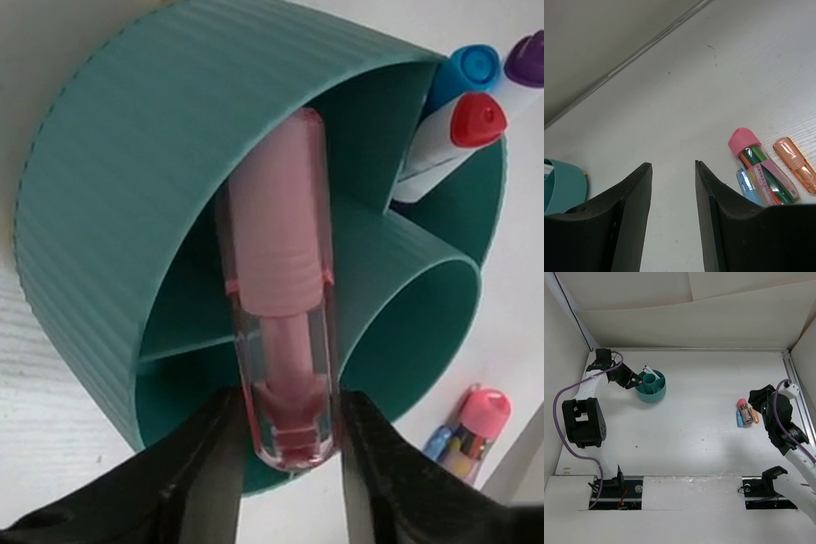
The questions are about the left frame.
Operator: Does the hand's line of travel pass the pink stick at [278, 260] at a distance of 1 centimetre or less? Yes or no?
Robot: No
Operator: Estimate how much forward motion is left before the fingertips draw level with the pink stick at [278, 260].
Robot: 17 millimetres
